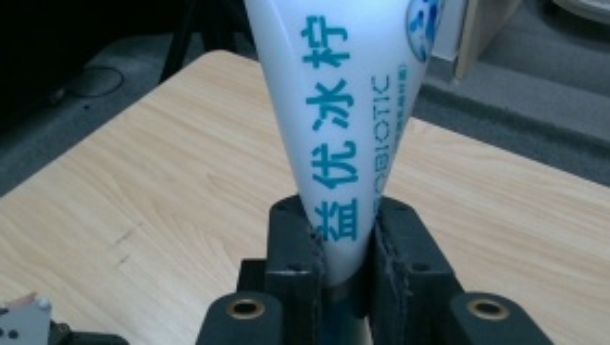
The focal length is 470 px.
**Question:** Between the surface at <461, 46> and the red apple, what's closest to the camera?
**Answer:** can't see any red apple

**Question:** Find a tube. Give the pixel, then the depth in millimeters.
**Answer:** <348, 107>, 78 millimeters

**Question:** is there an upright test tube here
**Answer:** no

